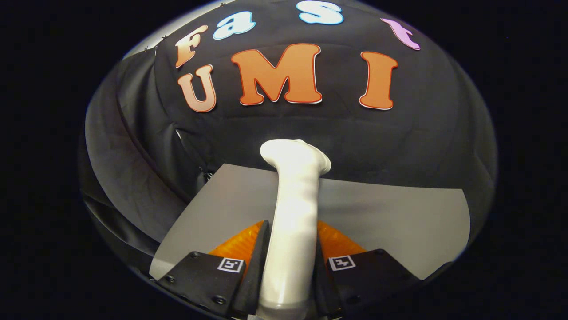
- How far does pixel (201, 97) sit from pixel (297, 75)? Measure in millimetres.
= 595
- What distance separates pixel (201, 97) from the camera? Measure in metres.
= 0.68
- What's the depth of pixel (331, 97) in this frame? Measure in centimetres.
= 56
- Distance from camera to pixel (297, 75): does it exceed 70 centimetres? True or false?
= false
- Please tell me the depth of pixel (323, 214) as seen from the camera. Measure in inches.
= 7
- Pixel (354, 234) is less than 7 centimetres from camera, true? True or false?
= false
